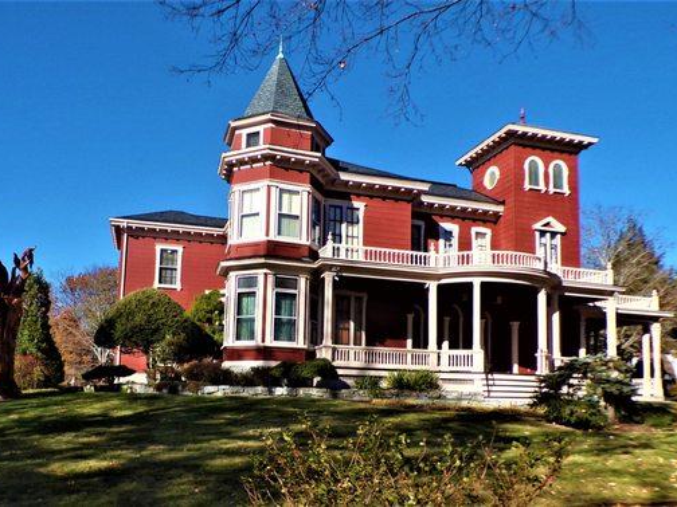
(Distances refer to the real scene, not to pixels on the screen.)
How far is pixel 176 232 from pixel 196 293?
9.10 ft

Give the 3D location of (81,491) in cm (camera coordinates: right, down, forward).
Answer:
(-352, 326, 916)

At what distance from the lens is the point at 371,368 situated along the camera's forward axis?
22618mm

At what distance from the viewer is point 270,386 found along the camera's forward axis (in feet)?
66.2

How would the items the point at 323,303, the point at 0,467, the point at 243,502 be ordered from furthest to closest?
1. the point at 323,303
2. the point at 0,467
3. the point at 243,502

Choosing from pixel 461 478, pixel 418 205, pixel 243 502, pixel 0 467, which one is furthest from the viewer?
pixel 418 205

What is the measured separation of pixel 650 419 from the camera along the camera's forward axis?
17336 millimetres

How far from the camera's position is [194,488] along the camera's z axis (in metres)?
9.21

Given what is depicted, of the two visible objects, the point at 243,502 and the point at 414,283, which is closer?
the point at 243,502

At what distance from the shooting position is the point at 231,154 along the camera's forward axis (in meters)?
23.5

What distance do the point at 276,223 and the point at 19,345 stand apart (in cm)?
1184

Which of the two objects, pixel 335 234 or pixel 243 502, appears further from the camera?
pixel 335 234

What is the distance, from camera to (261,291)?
22437 mm

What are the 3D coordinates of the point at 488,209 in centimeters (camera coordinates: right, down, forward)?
(639, -187, 2910)

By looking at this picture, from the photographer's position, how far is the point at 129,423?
47.1 feet

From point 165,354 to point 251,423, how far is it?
954 cm

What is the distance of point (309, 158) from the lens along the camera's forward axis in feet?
76.6

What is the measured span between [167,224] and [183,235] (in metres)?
0.86

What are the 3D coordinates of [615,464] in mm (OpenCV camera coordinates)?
(4634, 3536, 11446)

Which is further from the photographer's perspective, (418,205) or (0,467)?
(418,205)

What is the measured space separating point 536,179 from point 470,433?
17525mm

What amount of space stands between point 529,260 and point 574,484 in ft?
51.7

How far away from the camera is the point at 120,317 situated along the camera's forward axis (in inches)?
934
